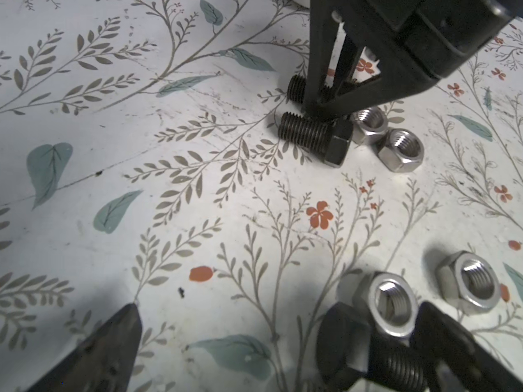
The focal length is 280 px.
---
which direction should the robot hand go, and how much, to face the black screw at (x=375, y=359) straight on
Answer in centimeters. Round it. right: 4 cm, then down: 2 cm
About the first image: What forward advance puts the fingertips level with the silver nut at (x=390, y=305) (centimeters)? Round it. roughly 3 cm
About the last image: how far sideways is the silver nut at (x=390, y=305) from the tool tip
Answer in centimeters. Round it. right: 5 cm
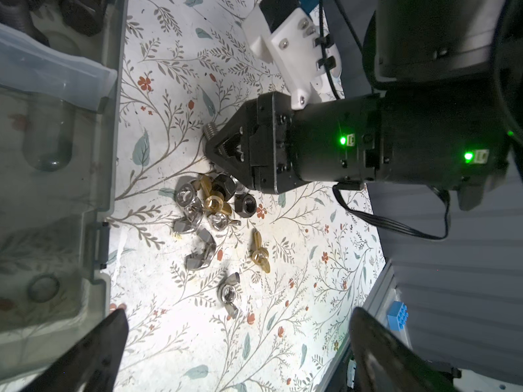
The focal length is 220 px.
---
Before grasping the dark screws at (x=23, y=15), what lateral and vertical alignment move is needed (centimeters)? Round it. left: 12 cm, then up: 11 cm
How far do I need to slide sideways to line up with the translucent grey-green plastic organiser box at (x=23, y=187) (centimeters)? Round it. left: 14 cm
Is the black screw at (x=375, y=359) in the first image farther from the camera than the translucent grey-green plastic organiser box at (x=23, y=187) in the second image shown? nope
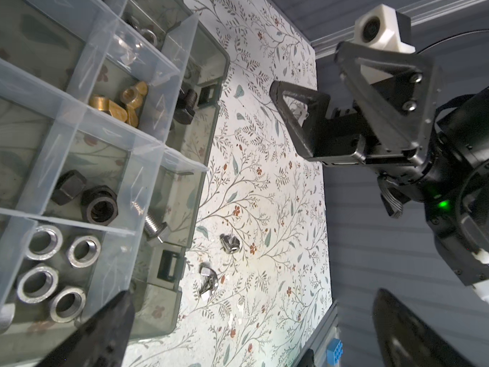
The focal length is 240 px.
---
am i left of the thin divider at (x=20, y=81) nope
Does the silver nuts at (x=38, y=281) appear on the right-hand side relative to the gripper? nope
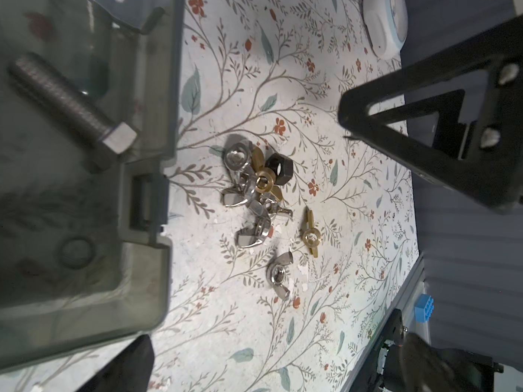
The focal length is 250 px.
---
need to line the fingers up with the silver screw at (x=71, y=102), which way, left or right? left
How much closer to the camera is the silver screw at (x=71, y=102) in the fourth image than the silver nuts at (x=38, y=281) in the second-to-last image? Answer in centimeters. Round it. 7 cm
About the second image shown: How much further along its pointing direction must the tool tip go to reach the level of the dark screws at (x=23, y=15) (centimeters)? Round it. roughly 9 cm
